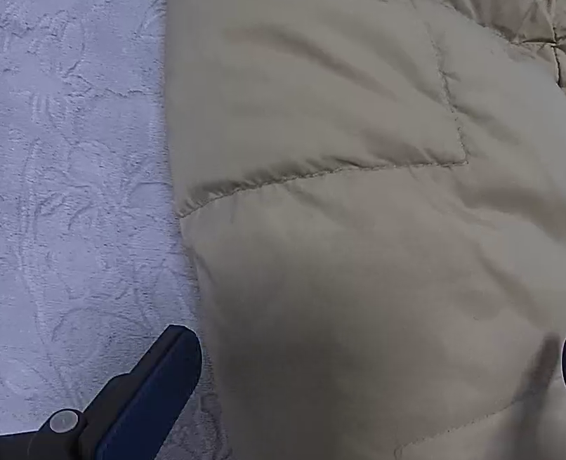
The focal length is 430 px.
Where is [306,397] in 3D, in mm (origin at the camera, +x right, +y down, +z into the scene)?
(4, 42, 103)

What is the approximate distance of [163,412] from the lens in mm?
98

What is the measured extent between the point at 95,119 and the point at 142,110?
0.066 feet

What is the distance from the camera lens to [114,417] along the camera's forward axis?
79mm

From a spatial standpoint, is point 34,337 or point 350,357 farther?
point 34,337

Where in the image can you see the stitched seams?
[347,170]

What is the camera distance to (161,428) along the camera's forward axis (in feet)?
0.315

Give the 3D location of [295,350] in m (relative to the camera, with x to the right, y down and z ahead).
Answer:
(0.002, 0.029, 0.103)

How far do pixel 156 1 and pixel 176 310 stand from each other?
0.136m

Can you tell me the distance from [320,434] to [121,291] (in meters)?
0.099

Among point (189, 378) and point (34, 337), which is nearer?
point (189, 378)

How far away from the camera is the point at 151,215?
169 millimetres

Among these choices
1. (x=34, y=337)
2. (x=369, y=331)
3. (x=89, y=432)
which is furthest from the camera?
(x=34, y=337)

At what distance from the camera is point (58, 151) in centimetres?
15.2

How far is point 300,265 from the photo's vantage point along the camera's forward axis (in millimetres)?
100

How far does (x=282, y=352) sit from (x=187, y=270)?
0.268 ft

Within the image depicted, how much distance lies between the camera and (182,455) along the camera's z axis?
0.547ft

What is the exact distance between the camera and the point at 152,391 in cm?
9.3
